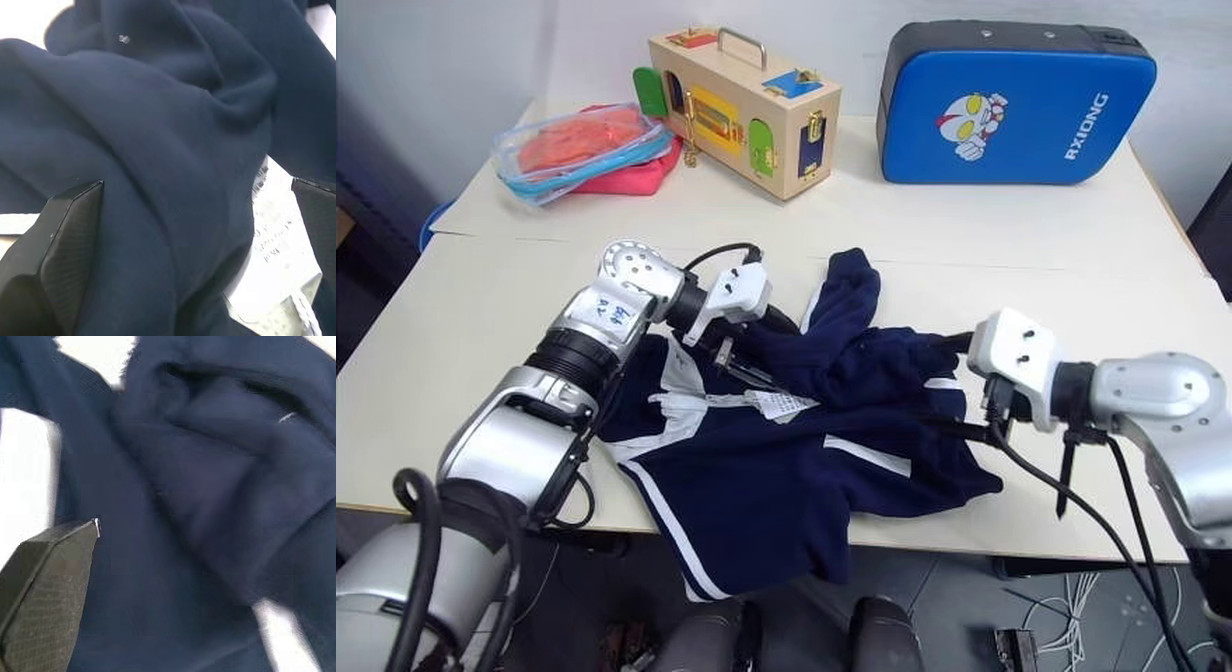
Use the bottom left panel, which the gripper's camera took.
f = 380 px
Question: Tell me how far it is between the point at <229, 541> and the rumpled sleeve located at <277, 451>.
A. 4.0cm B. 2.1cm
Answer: A.

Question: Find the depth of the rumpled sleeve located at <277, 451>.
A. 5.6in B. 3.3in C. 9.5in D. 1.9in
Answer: A.

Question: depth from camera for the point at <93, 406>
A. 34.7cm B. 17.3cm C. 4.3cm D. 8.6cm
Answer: B.

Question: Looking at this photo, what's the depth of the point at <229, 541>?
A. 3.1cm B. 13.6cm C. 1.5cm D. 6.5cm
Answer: B.

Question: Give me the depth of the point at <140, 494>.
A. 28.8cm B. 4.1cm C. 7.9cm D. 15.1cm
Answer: D.

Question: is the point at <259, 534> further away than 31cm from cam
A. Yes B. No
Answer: B.

